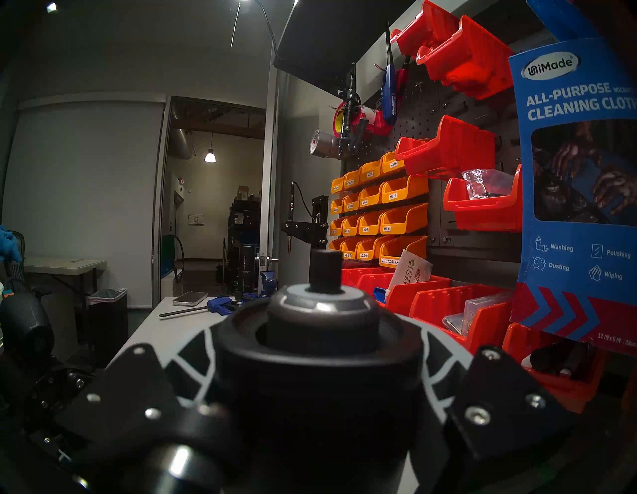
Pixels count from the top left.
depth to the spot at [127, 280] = 201.1 cm.
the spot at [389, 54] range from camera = 51.5 cm.
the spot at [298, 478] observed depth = 6.0 cm.
